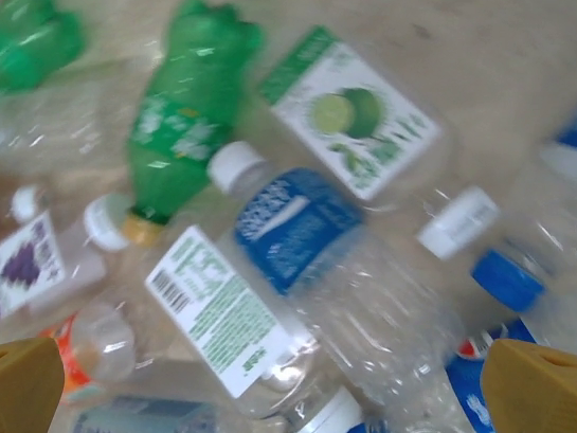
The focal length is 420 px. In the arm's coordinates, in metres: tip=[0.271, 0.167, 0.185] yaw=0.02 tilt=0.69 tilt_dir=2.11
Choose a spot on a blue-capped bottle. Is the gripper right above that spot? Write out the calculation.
Blue-capped bottle: at (525, 264)
Where the gripper would land: (364, 304)
Gap right in the picture ≈ 0.072 m
Gap up in the picture ≈ 0.020 m
Picture right, in the arm's axes = (cos(yaw), sin(yaw)) = (cos(0.02), sin(0.02)) = (1.000, 0.020)
Picture up, in the arm's axes = (-sin(yaw), cos(yaw)) = (-0.020, 1.000)
Move = gap right × picture right + gap up × picture up = 0.072 × (1.000, 0.020) + 0.020 × (-0.020, 1.000) = (0.072, 0.021) m
New position = tip + move = (0.271, 0.167) + (0.072, 0.021) = (0.343, 0.188) m
Distance to move = √(0.072² + 0.021²) = 0.075 m
Lined up (within 0.02 m)? 0.075 ≥ 0.02, so no
